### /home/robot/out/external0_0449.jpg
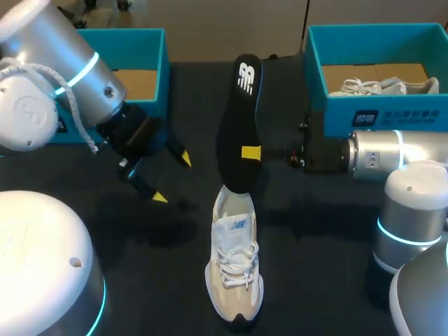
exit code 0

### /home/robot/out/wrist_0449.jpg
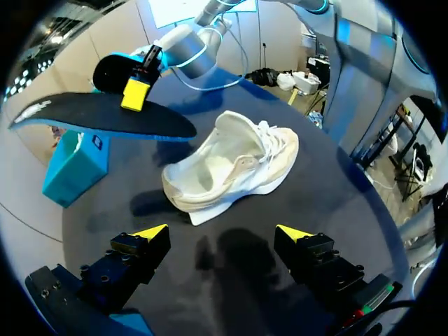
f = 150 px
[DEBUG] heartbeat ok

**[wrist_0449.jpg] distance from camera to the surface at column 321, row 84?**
About 1616 mm.

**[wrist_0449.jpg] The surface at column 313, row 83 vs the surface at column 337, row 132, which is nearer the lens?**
Looks like the surface at column 337, row 132.

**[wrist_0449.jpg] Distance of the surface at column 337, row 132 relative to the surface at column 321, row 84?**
1863 mm

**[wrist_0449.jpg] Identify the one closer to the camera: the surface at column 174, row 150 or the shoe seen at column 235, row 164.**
the shoe seen at column 235, row 164

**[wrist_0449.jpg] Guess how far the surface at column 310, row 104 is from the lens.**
It's 1635 mm away.

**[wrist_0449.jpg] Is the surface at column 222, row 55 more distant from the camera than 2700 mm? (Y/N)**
N

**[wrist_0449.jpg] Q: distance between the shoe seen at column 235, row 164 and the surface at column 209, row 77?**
637 mm

